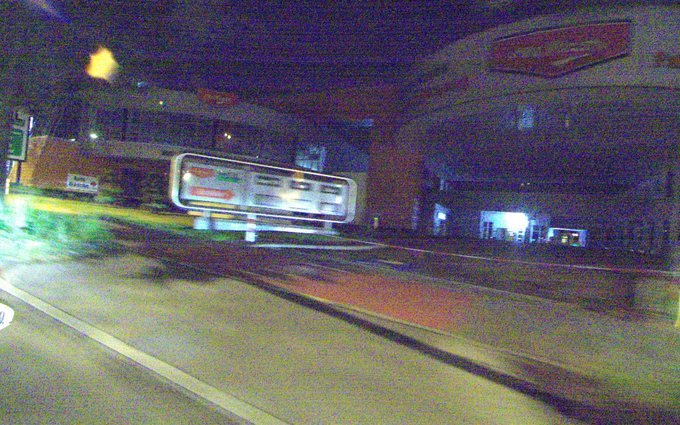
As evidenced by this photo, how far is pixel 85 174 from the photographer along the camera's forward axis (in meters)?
37.4

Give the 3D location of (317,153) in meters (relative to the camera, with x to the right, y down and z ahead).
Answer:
(-3.46, -9.61, 50.97)

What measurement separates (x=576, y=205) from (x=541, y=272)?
4255cm

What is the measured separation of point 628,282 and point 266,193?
44.3ft

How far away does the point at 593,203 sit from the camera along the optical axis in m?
45.5

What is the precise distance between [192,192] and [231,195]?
1.53m

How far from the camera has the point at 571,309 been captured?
23.1 feet

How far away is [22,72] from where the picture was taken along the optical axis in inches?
377

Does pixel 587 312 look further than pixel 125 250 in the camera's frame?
No

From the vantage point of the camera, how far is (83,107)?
36.9m

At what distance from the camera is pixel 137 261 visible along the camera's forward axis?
7.31 meters

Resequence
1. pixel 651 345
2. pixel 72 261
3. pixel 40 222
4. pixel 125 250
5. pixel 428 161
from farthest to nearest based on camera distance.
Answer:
pixel 428 161, pixel 40 222, pixel 125 250, pixel 72 261, pixel 651 345

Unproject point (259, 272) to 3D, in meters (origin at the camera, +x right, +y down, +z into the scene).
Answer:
(-1.75, 1.03, 7.45)

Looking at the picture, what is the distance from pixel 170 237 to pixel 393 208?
3352 cm

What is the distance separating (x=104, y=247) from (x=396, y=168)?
3740 cm

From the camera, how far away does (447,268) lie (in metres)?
10.8

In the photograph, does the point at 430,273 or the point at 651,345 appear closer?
the point at 651,345

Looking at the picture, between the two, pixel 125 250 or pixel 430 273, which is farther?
pixel 430 273

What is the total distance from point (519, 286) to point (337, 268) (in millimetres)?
4725

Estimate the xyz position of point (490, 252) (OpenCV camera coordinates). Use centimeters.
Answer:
(740, 145, 1738)

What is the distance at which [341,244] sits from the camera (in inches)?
519

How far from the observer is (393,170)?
42936 millimetres

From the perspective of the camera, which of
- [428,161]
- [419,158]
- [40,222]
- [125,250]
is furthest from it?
[428,161]
